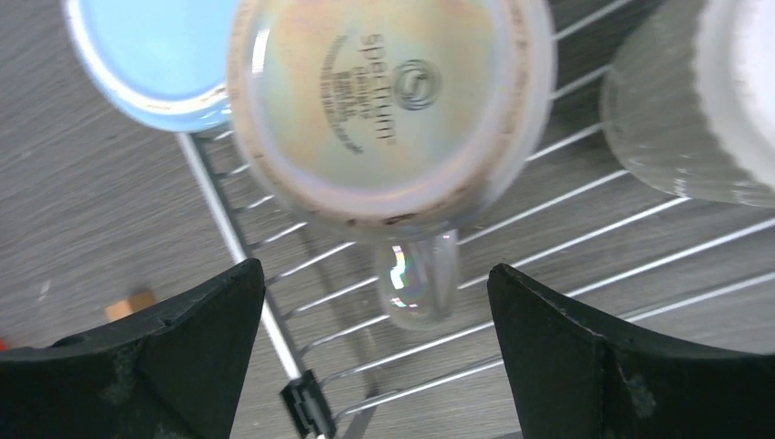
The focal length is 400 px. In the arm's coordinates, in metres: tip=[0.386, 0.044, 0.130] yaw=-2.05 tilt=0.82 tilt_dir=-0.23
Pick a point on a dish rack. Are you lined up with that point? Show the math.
Dish rack: pixel (596, 22)
Going straight down, the gripper lands at: (376, 270)
Offset right in the picture ≈ 0.098 m
Offset up in the picture ≈ 0.124 m
Picture right, in the arm's axes = (cos(yaw), sin(yaw)) = (cos(-2.05), sin(-2.05)) = (-0.461, -0.887)
Picture up, in the arm's axes = (-sin(yaw), cos(yaw)) = (0.887, -0.461)
Move = offset right × picture right + offset up × picture up = 0.098 × (-0.461, -0.887) + 0.124 × (0.887, -0.461) = (0.065, -0.144) m
New position = tip + move = (0.386, 0.044) + (0.065, -0.144) = (0.451, -0.100) m
Length of the move = √(0.065² + (-0.144)²) = 0.158 m
Lined up (within 0.02 m)? 0.158 ≥ 0.02, so no
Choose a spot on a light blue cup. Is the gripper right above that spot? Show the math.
Light blue cup: pixel (152, 43)
Going straight down, the gripper lands at: (376, 270)
Offset right in the picture ≈ -0.084 m
Offset up in the picture ≈ 0.087 m
Picture right, in the arm's axes = (cos(yaw), sin(yaw)) = (cos(-2.05), sin(-2.05)) = (-0.461, -0.887)
Picture up, in the arm's axes = (-sin(yaw), cos(yaw)) = (0.887, -0.461)
Move = offset right × picture right + offset up × picture up = -0.084 × (-0.461, -0.887) + 0.087 × (0.887, -0.461) = (0.116, 0.034) m
New position = tip + move = (0.386, 0.044) + (0.116, 0.034) = (0.502, 0.078) m
Length of the move = √(0.116² + 0.034²) = 0.121 m
Lined up (within 0.02 m)? 0.121 ≥ 0.02, so no
